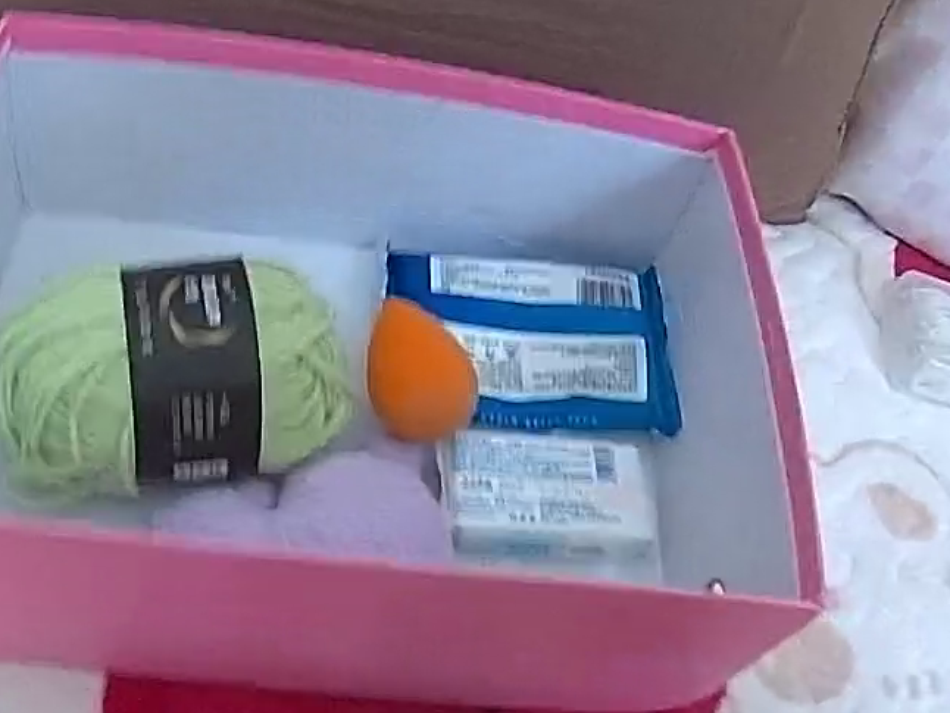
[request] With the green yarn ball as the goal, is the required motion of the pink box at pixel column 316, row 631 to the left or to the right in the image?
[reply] left
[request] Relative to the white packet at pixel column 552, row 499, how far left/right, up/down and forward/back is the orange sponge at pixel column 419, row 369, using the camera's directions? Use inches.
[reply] left: 2.0, then up: 1.8, then back: 0.6
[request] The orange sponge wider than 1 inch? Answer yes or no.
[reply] yes
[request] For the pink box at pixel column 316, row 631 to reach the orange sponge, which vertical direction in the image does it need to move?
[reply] up
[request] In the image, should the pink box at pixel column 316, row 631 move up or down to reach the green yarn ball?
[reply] up
